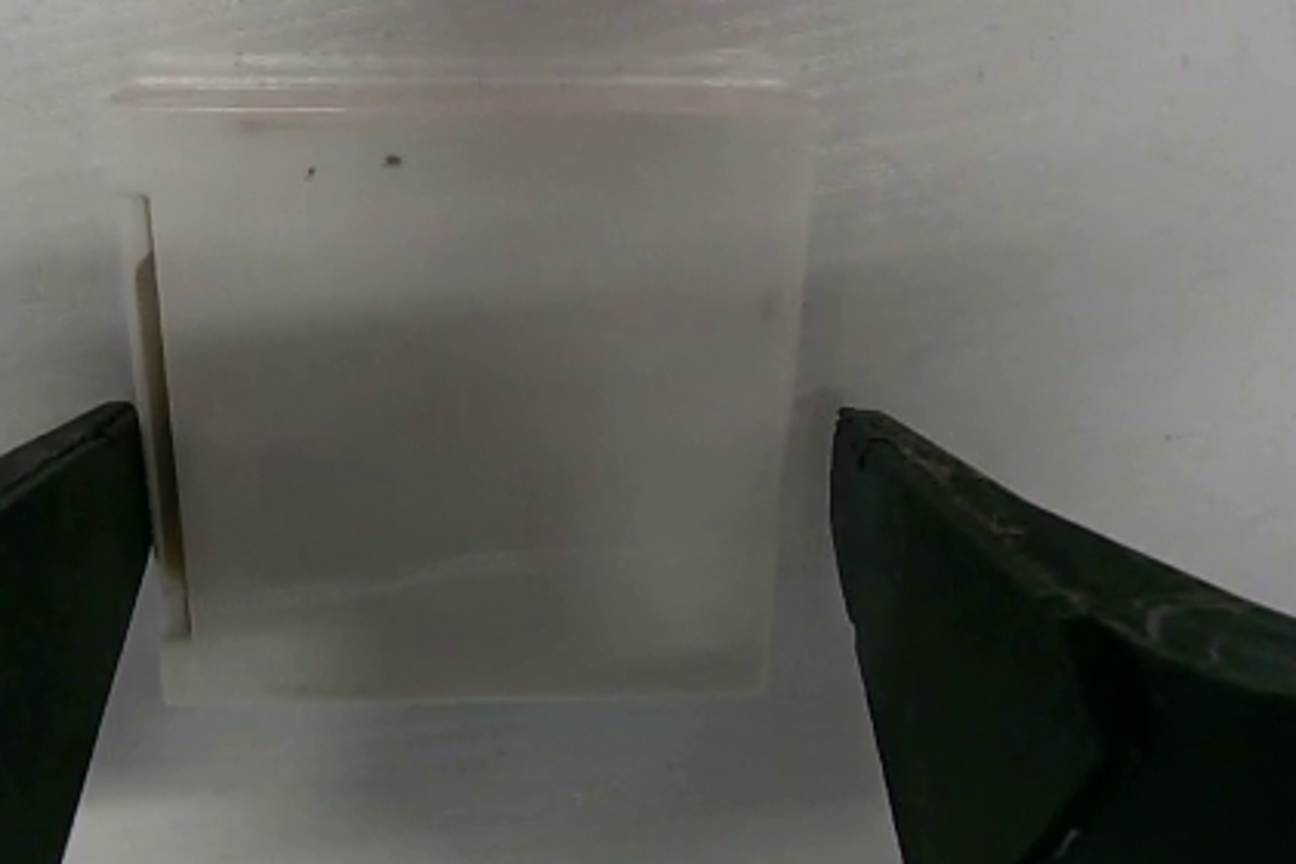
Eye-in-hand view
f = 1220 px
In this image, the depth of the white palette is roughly 5 inches.
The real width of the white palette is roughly 3 inches.
